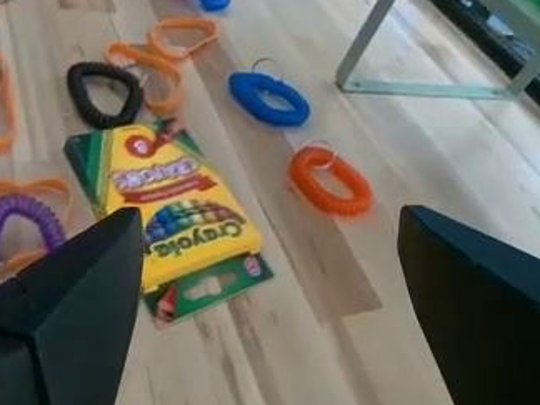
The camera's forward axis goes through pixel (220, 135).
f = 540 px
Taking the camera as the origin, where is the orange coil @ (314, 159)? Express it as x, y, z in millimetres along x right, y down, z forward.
56, 19, 358
